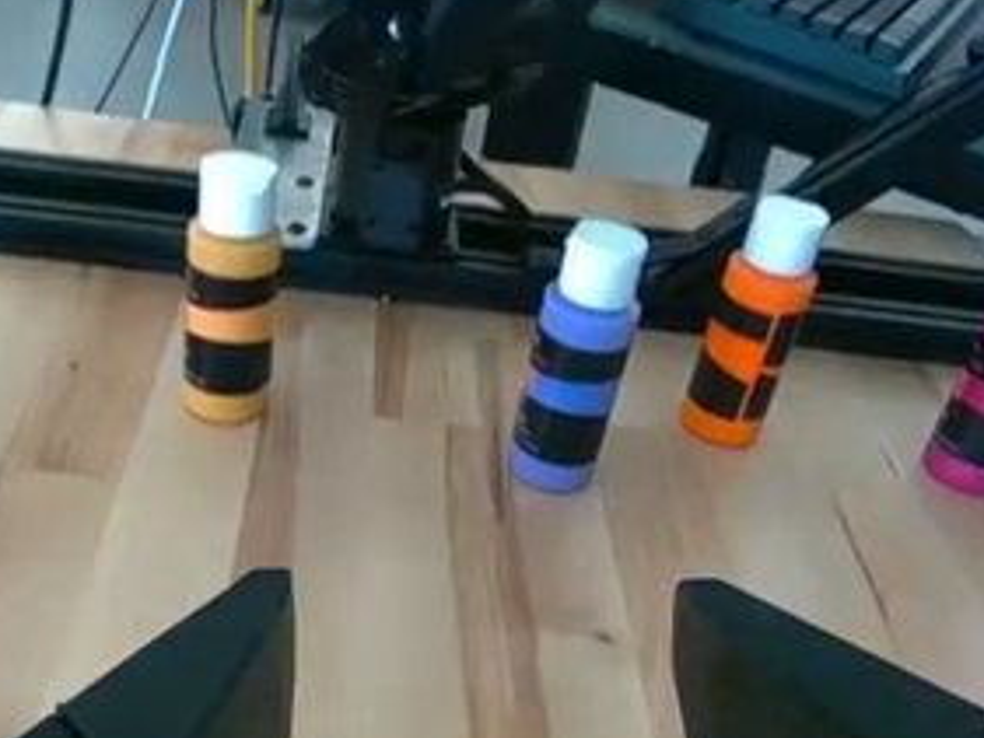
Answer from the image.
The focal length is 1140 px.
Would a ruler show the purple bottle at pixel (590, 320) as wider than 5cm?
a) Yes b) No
b
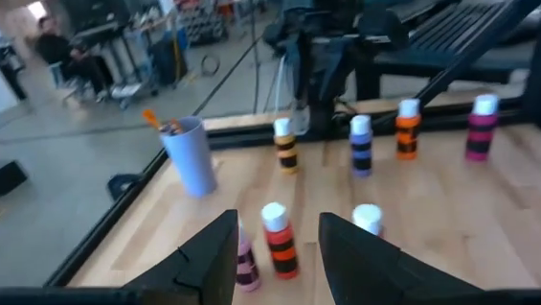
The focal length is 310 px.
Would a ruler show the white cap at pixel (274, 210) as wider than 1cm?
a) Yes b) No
a
